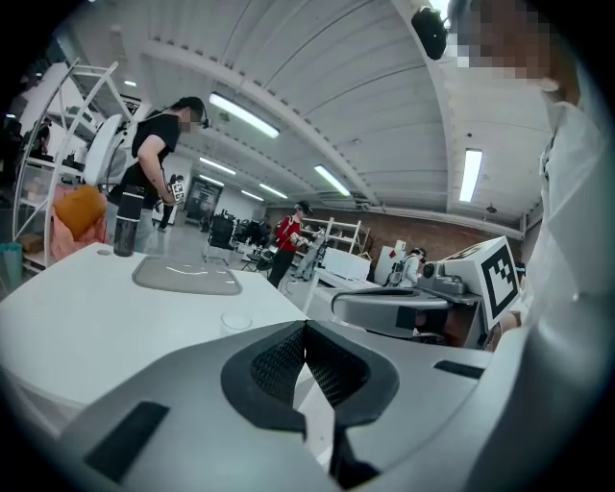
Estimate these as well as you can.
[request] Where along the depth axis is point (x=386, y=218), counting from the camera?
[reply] about 3.82 meters
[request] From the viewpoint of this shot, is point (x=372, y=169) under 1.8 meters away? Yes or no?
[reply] no
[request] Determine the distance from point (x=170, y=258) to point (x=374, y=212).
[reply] about 5.14 meters
